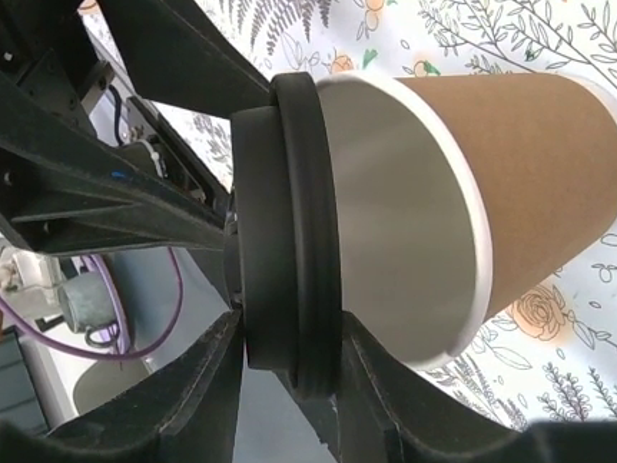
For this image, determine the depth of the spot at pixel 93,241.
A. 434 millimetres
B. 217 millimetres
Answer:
B
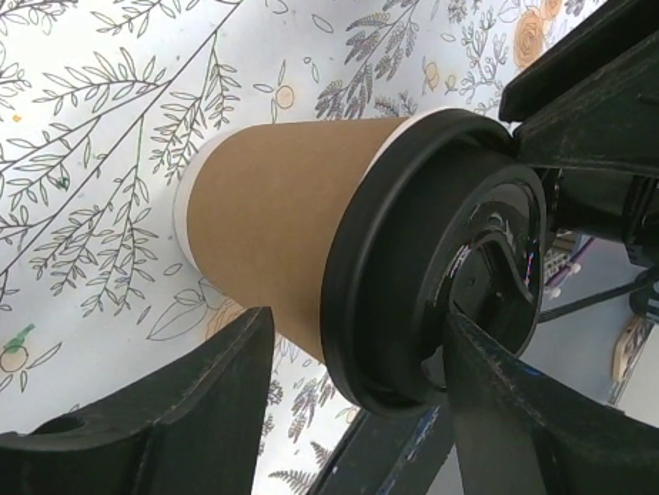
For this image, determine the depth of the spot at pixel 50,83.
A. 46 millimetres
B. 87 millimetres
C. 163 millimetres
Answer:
C
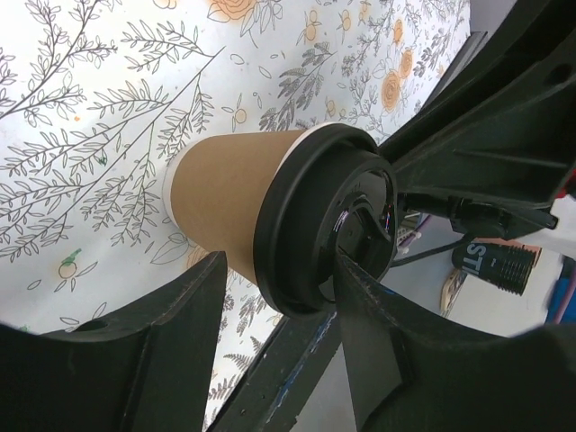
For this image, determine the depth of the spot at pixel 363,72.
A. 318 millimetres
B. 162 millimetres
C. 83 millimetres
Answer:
A
